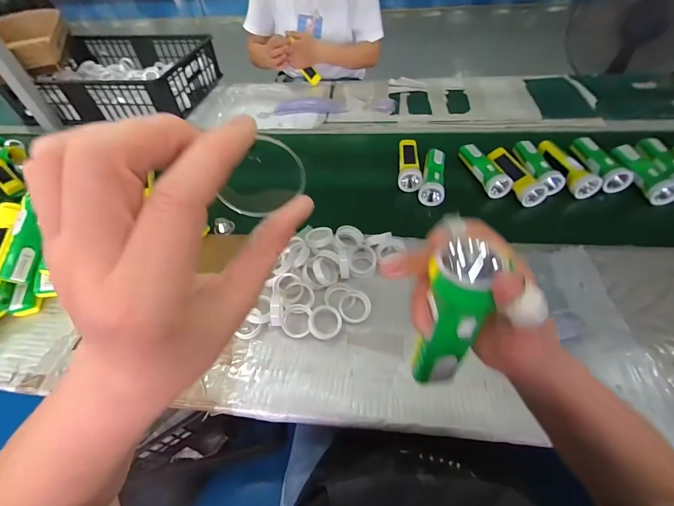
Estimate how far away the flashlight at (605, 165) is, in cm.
70.7
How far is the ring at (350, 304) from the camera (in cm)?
54.2
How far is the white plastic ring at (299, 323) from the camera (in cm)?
53.2
